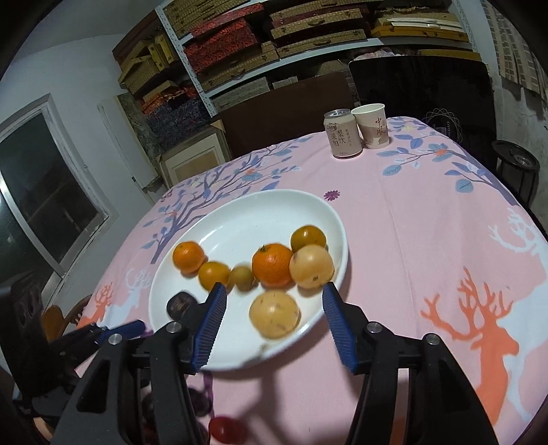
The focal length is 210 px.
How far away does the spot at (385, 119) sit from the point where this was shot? 12.9 inches
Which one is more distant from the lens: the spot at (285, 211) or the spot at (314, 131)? the spot at (314, 131)
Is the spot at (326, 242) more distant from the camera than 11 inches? no
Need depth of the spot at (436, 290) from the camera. 5.6 inches
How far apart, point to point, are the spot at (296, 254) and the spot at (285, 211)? 4.9 inches
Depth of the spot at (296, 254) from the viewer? 7.3 inches
